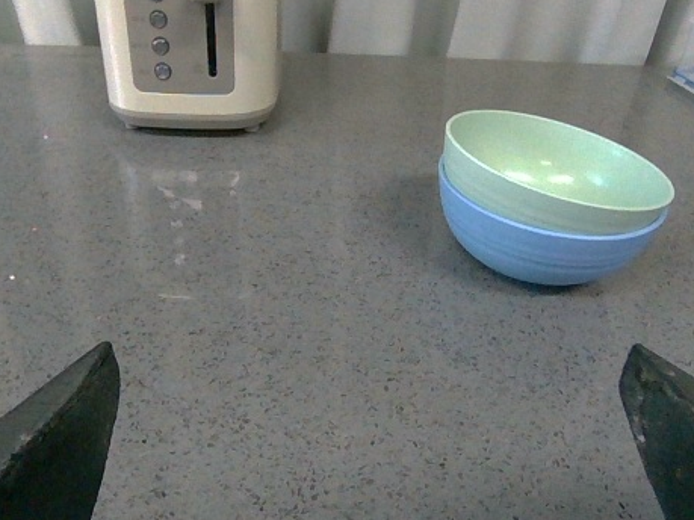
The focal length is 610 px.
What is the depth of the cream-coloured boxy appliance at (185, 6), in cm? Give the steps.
Physical size ≈ 14.6 cm
Edge pixels: (96, 6), (279, 8)
Apparent size = sqrt((279 - 96)^2 + (8 - 6)^2) = 183 px
Depth = focal length * physical size / apparent size = 610 * 14.6 / 183 = 48.7 cm
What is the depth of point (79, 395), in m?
0.084
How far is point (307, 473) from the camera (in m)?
0.252
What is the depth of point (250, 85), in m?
0.512
